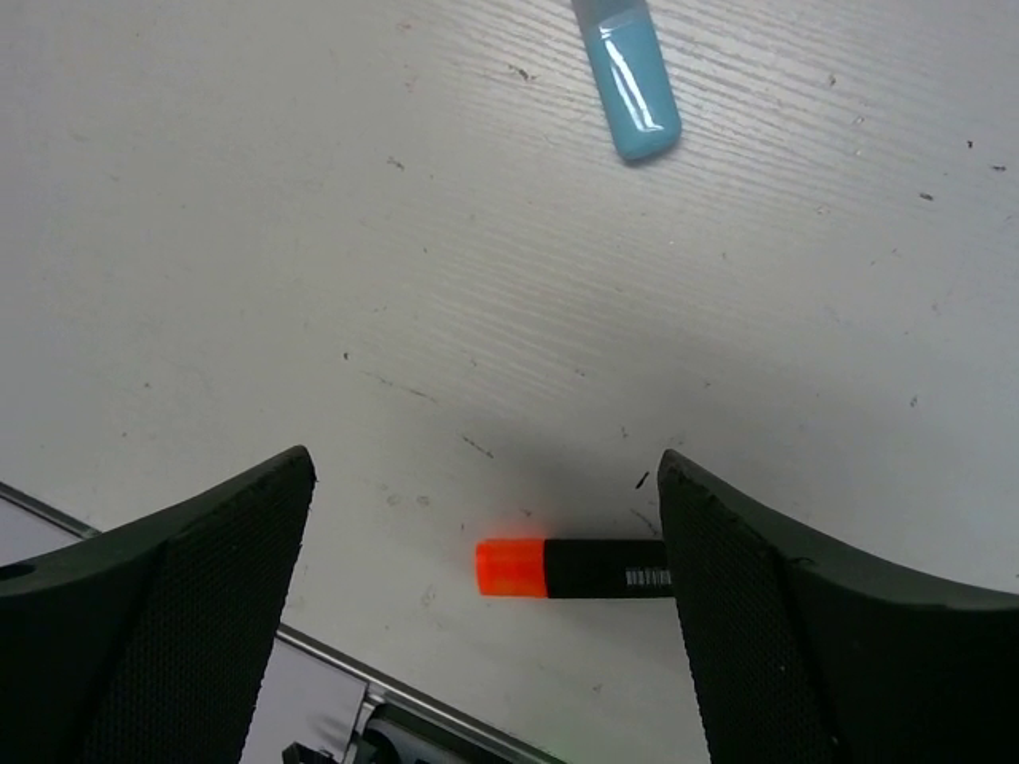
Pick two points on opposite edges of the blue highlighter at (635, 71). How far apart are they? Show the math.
Actual size ≈ 2.3 cm
Opposite edges: (596, 83), (663, 64)
Apparent size = sqrt((663 - 596)^2 + (83 - 64)^2) = 70 px
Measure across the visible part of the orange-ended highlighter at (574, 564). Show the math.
Actual size ≈ 2.5 cm
Opposite edges: (574, 540), (574, 597)
Apparent size = 597 - 540 = 57 px
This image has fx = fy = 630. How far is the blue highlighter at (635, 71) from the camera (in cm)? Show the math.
Depth = focal length * actual size / apparent size = 630 * 2.3 / 70 = 20.7 cm
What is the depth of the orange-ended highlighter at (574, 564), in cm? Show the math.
Depth = focal length * actual size / apparent size = 630 * 2.5 / 57 = 27.6 cm
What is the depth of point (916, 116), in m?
0.207
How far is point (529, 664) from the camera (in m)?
0.303
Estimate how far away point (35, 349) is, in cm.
33.1
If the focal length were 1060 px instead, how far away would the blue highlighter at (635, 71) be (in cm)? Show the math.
Depth = focal length * actual size / apparent size = 1060 * 2.3 / 70 = 34.8 cm
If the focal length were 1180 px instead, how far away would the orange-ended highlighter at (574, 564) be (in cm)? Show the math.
Depth = focal length * actual size / apparent size = 1180 * 2.5 / 57 = 51.8 cm
